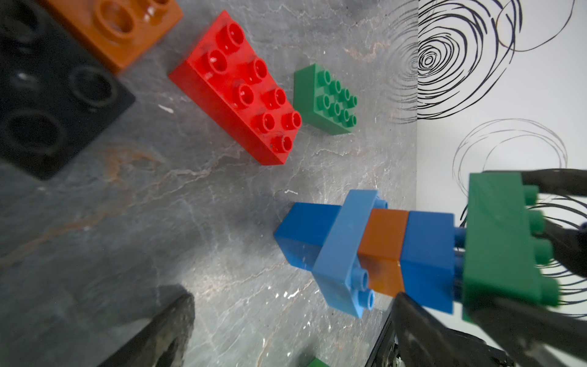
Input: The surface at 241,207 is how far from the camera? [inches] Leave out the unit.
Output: 4.7
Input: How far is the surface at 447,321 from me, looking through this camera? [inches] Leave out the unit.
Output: 22.4
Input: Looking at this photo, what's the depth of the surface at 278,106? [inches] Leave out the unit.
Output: 4.2
